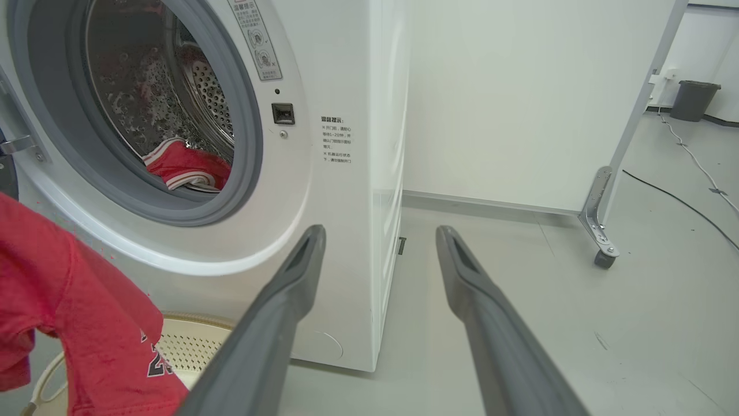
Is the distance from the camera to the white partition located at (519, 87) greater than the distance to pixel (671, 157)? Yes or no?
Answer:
no
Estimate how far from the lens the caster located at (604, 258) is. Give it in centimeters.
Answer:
roughly 74.1 cm
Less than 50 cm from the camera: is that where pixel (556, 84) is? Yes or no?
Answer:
no
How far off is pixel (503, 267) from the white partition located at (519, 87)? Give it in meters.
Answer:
roughly 0.459 m
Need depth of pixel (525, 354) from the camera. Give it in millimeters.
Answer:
roughly 64 mm
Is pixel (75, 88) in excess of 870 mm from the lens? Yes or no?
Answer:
no
